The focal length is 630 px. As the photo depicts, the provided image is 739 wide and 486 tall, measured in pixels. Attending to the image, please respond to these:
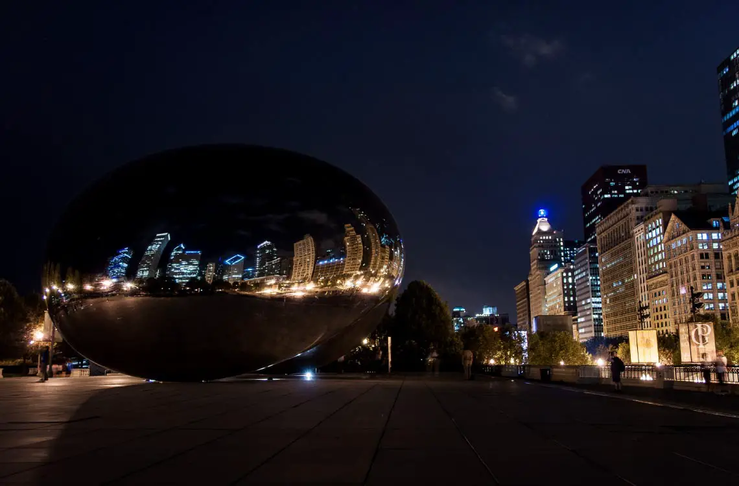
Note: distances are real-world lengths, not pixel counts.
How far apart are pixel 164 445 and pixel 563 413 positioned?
7.76 metres

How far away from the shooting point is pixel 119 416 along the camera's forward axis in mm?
11289

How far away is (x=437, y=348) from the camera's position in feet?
192

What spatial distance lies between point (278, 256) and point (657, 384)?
15814mm

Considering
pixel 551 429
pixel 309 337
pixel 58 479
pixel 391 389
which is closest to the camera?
pixel 58 479

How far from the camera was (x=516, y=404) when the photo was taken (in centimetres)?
1451

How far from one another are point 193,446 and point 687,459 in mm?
5677

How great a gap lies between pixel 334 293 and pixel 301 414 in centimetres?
512

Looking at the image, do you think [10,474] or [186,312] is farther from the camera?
[186,312]

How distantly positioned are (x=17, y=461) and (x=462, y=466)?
469cm

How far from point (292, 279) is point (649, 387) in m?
15.3

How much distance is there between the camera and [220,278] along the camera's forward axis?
14984mm

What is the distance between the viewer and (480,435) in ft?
28.7

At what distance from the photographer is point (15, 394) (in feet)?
58.7

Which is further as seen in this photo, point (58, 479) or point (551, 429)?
point (551, 429)

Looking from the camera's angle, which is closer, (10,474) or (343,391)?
(10,474)

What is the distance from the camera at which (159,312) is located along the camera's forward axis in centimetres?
1541

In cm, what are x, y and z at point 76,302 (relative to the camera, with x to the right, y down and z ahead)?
(-747, 151, 1600)

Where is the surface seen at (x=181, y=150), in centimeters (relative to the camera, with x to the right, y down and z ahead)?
(-532, -263, 1777)

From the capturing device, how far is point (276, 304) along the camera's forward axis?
15.7 metres

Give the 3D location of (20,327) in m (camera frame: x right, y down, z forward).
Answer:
(-32.40, 7.85, 58.22)

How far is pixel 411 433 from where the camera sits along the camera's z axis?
29.5 feet

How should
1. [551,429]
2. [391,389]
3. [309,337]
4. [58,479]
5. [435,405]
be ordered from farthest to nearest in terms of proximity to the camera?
[391,389] > [309,337] > [435,405] > [551,429] > [58,479]
